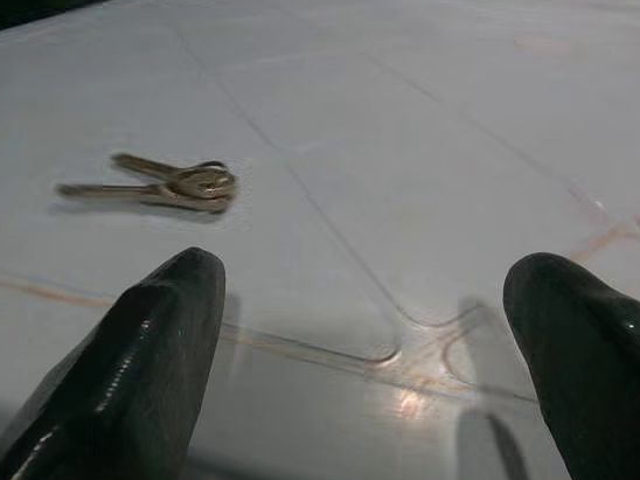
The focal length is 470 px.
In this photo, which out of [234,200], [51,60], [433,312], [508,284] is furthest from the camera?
[51,60]

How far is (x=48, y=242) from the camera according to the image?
0.15 meters

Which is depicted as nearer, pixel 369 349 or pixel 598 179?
pixel 369 349

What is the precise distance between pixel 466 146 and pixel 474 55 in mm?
163

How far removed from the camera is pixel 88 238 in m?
0.16

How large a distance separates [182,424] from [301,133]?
17.1 centimetres

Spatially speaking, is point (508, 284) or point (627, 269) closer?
point (508, 284)

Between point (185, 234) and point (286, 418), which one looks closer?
point (286, 418)

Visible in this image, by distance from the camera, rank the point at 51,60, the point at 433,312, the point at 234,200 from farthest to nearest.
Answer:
the point at 51,60
the point at 234,200
the point at 433,312

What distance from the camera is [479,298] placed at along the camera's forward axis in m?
0.14

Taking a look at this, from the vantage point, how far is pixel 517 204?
17.7cm

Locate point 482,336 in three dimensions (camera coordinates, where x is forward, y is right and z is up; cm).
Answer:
(12.4, 4.4, -2.6)

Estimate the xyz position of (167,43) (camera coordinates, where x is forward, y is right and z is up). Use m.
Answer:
(0.339, -0.109, 0.141)

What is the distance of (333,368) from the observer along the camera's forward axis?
0.380 ft

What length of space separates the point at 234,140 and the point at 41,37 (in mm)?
222

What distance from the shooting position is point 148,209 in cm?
16.9

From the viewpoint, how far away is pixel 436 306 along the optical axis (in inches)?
5.22

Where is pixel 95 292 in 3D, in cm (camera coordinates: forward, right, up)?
(13.7, -6.5, -1.5)

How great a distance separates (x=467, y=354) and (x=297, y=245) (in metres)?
0.06

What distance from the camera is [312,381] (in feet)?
0.37

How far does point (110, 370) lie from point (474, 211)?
0.468 ft

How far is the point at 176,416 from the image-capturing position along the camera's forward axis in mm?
73

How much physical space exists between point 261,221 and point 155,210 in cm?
3.9
